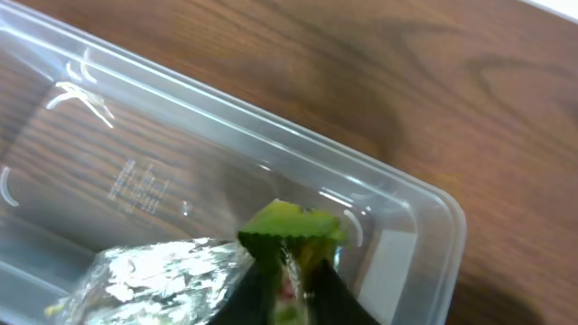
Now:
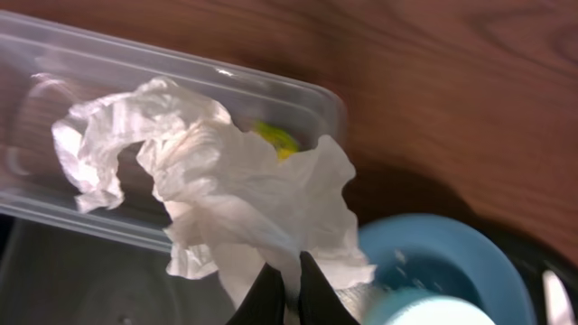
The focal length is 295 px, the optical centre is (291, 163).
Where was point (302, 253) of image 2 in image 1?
on the gripper
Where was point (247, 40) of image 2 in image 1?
[317, 87]
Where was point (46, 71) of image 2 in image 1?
[73, 82]
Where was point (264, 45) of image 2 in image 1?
[334, 97]
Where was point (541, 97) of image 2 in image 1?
out of view
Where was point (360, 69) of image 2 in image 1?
[442, 145]
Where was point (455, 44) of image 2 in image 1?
[552, 136]
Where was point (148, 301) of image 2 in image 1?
out of view
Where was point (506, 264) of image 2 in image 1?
out of view
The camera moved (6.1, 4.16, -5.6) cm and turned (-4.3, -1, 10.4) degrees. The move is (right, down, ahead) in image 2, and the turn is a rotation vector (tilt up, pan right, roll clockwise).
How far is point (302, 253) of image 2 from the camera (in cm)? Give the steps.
Match in image 1: it moves with the camera, so can't triangulate
Depth by eye: about 8.9 cm
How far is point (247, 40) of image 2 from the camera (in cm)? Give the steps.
Match in image 1: (317, 87)
Lens distortion: small
Corrected for the turn = (317, 87) rotated by (4.3, 1, -10.4) degrees = (306, 59)
Parallax in x = 306 - 247 = 59 px
Pixels from centre = 306 - 291 = 15 px
Depth = (focal length * move right - pixels from centre * move ahead) / parallax = (295 * 6.1 - 15 * (-5.6)) / 59 = (1799.5 - (-84)) / 59 = 1883.5 / 59 = 31.9 cm
